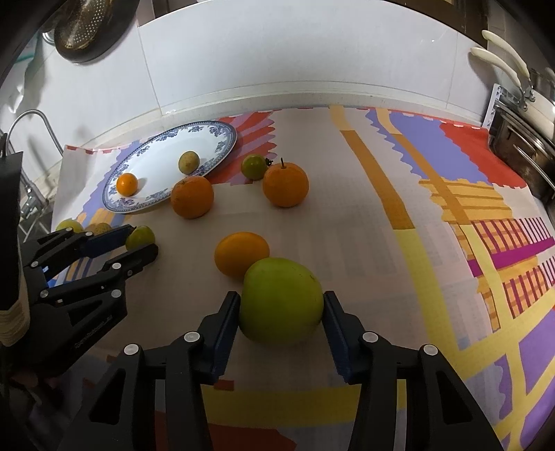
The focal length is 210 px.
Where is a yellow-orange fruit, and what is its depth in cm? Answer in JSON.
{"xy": [241, 254], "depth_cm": 13.0}
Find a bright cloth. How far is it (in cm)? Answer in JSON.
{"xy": [347, 173], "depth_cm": 21.2}
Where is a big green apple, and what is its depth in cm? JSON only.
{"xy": [281, 300], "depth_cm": 9.1}
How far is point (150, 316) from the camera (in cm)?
13.1
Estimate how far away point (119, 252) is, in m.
0.172
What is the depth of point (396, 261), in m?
0.146
